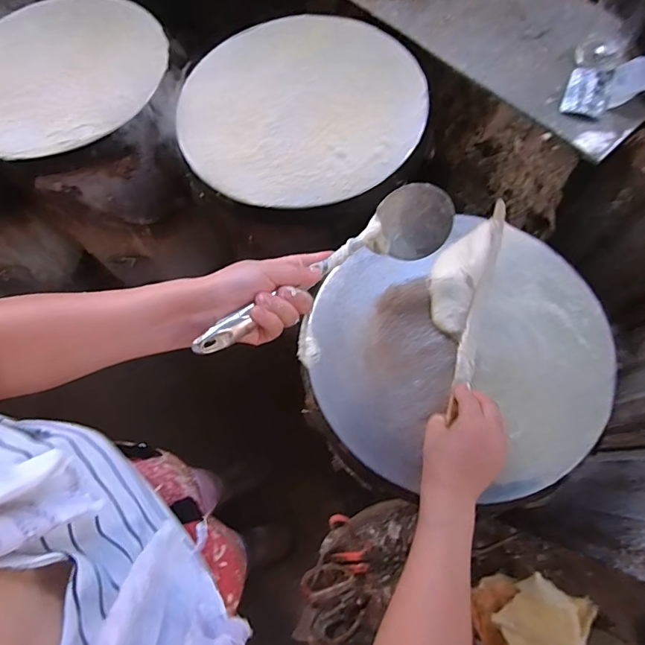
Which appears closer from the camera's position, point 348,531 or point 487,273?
point 487,273

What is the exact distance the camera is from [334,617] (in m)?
0.754

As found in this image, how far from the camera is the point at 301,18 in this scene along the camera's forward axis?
0.725 metres

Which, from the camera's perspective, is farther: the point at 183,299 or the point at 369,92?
the point at 369,92

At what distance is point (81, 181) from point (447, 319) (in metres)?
0.645

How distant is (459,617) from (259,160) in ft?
1.880

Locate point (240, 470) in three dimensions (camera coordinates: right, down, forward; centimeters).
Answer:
(-23.6, 42.5, 123.5)

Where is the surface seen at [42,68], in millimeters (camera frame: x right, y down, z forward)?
(-470, -425, 721)

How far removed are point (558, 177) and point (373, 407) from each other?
2.061ft

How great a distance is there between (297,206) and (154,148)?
0.987 ft

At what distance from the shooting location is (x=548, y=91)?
62.9 centimetres

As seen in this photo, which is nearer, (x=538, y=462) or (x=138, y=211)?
(x=538, y=462)

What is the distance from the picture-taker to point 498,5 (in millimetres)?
694

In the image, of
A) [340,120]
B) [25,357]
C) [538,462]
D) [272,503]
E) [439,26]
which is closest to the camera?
[25,357]

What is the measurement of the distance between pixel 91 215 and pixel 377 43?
60.0 cm

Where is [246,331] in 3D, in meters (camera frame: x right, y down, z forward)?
(-0.067, 0.008, 0.378)

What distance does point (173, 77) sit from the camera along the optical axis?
2.271ft

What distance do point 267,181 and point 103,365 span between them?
345mm

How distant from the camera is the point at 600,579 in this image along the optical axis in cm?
111.6

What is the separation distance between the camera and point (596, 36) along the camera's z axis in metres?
0.635

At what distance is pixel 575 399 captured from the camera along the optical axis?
19.97 inches

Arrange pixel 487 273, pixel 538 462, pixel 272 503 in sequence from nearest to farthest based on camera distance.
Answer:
pixel 538 462, pixel 487 273, pixel 272 503

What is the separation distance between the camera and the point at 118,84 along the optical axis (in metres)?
0.694
